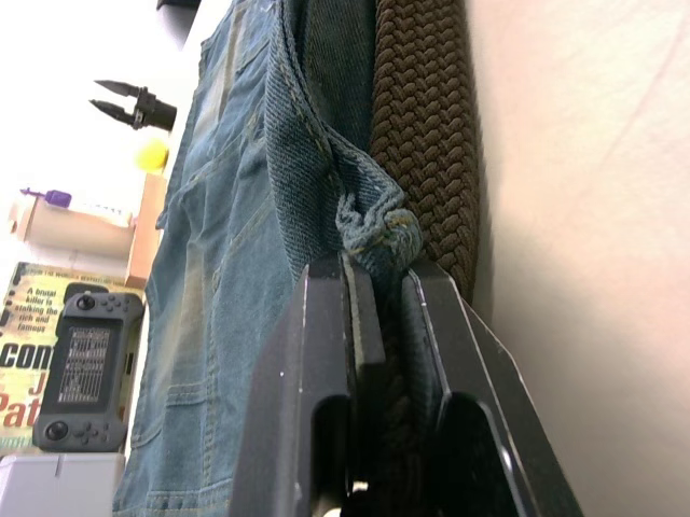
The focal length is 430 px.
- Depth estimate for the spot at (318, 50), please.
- The spot at (318, 50) lies at roughly 0.12 m from the camera.
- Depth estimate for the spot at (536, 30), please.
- The spot at (536, 30) lies at roughly 0.12 m from the camera.
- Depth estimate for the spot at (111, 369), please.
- The spot at (111, 369) lies at roughly 0.55 m from the camera.
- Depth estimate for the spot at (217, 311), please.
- The spot at (217, 311) lies at roughly 0.22 m from the camera.
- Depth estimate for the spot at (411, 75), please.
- The spot at (411, 75) lies at roughly 0.12 m from the camera.
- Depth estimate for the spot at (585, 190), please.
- The spot at (585, 190) lies at roughly 0.10 m from the camera.
